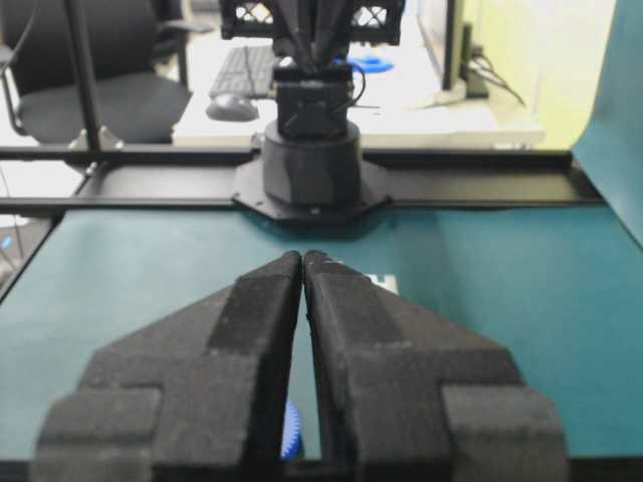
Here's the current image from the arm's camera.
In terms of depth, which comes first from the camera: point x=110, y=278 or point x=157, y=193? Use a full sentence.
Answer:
The nearer to the camera, of point x=110, y=278 and point x=157, y=193, is point x=110, y=278.
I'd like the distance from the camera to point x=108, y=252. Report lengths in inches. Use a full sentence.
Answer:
From where the picture was taken, point x=108, y=252 is about 27.2 inches away.
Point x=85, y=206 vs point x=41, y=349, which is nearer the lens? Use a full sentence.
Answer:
Comparing how far point x=85, y=206 and point x=41, y=349 are from the camera, the nearer is point x=41, y=349.
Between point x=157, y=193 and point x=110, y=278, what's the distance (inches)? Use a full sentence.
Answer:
The Euclidean distance from point x=157, y=193 to point x=110, y=278 measures 7.7 inches.
